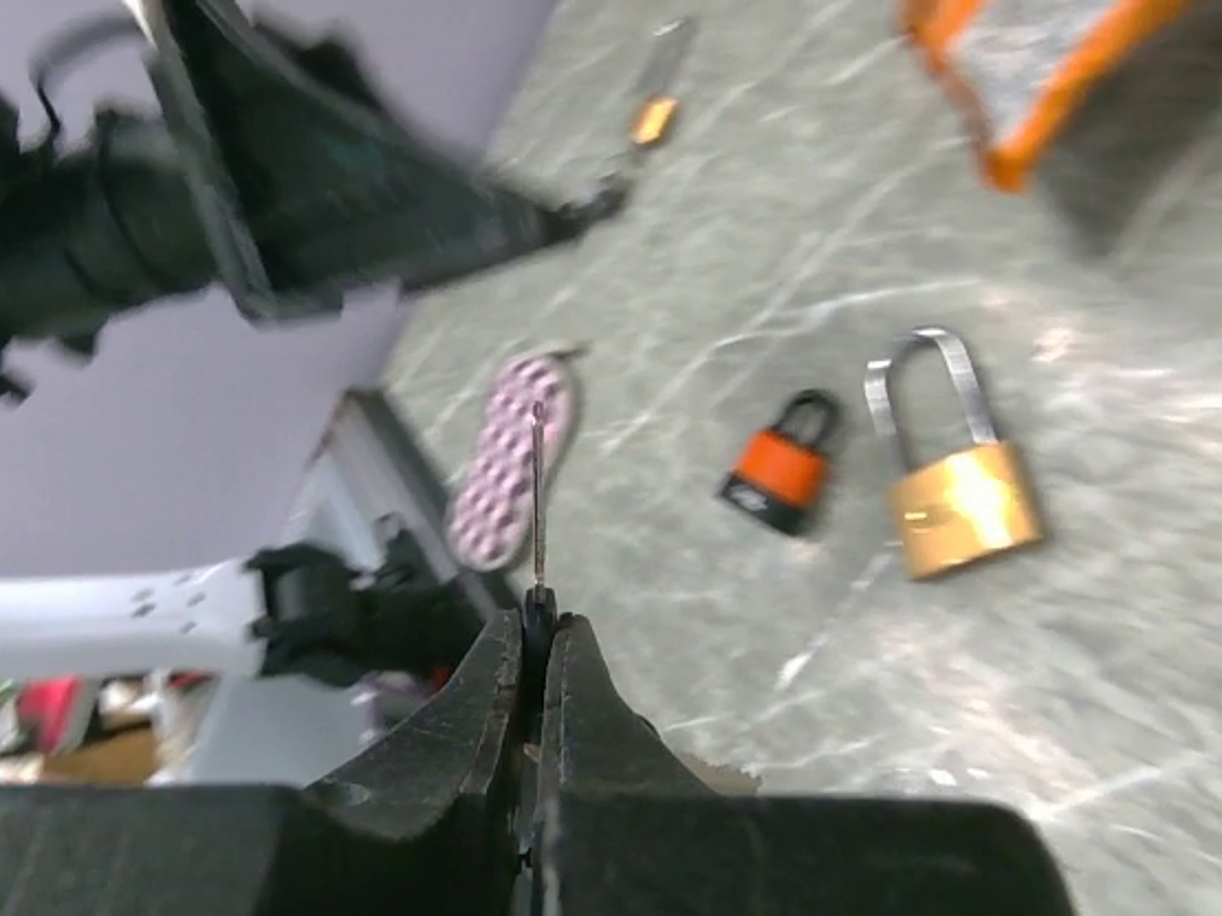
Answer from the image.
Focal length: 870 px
the orange padlock near 773,483 aperture needed	4 cm
the brass padlock near 961,507 or the orange padlock near 773,483 farther away	The orange padlock
the orange padlock near 773,483 length estimate	7 cm
